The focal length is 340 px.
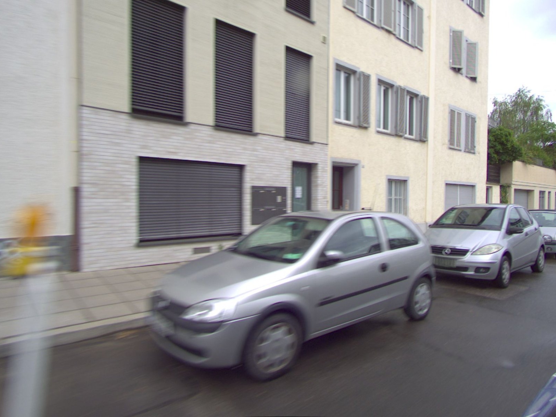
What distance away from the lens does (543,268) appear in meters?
7.99

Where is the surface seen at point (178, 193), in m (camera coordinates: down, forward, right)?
(-0.30, 7.34, -2.10)

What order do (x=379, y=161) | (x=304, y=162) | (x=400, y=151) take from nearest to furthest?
(x=304, y=162), (x=379, y=161), (x=400, y=151)

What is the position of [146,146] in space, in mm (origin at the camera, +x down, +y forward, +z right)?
(-1169, 6815, -2563)

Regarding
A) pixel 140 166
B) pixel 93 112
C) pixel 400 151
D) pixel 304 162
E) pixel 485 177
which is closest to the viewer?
pixel 93 112

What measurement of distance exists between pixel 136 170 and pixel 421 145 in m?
11.1

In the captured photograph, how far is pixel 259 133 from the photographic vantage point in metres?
8.40

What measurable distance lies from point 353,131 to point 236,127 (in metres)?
4.60

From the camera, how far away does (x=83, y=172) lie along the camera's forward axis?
243 inches

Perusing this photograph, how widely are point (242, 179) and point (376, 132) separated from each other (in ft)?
19.0

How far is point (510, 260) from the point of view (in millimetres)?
6389

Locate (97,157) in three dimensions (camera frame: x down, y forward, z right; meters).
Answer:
(-0.88, 6.28, -3.24)

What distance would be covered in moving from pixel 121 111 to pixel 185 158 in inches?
59.3

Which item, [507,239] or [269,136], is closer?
[507,239]

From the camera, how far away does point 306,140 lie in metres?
9.40

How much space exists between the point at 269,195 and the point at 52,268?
15.3 ft

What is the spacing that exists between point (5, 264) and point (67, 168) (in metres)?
1.76

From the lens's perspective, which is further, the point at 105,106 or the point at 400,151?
the point at 400,151

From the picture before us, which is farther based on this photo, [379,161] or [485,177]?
[485,177]

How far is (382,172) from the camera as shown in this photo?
12.1m

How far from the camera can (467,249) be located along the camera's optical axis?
6492 mm

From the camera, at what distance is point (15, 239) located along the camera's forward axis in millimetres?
5760

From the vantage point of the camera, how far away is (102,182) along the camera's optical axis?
6341 mm
